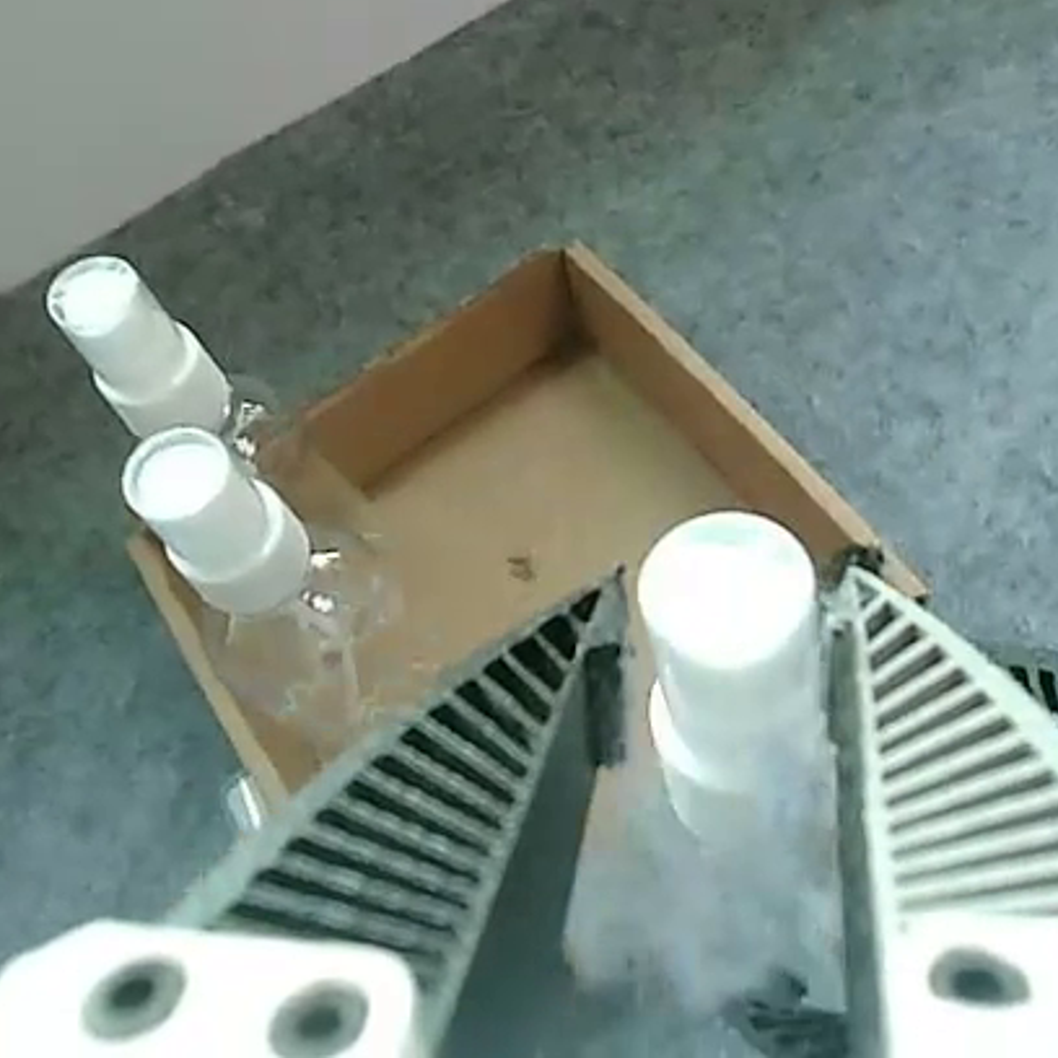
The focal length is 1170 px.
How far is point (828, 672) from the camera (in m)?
0.114
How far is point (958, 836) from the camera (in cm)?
8.6
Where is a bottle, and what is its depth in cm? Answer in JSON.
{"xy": [299, 592], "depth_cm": 23.3}
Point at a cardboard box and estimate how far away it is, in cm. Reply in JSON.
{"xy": [530, 442], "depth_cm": 36.2}
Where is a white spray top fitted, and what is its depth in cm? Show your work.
Pixel: (154, 369)
Opposite edges: (97, 385), (175, 321)
Size in pixels = √((175 - 97)² + (385 - 321)²) = 101 px
Physical size ≈ 2.0 cm
Distance = focal length · physical size / size in pixels = 1170 · 2.0 / 101 = 23.2 cm
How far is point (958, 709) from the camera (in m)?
0.098
